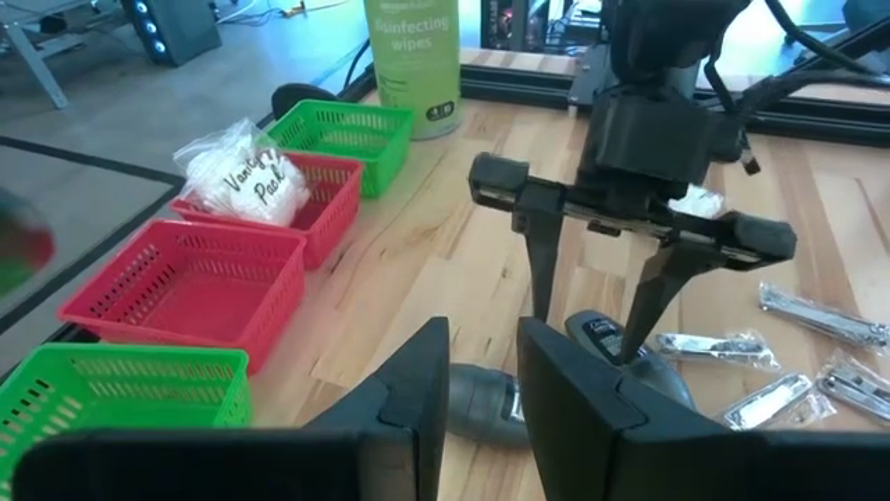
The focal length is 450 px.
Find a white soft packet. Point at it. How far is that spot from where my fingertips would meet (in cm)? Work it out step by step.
Where the fingertips would meet: pixel (489, 333), depth ≈ 11.0 cm
White soft packet: pixel (245, 181), depth ≈ 41.3 cm
Ahead = object depth - fingertip depth = 41.3 - 11.0 = 30.3 cm
Right of the fingertips ≈ -19.6 cm
Down from the fingertips ≈ -8.7 cm
Distance = √(ahead² + right² + down²) = √(30.3² + (-19.6)² + (-8.7)²) = 37.1 cm
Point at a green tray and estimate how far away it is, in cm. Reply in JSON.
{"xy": [328, 127], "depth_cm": 56.1}
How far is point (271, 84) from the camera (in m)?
2.845
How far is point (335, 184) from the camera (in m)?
0.468
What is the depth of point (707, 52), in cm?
23.6
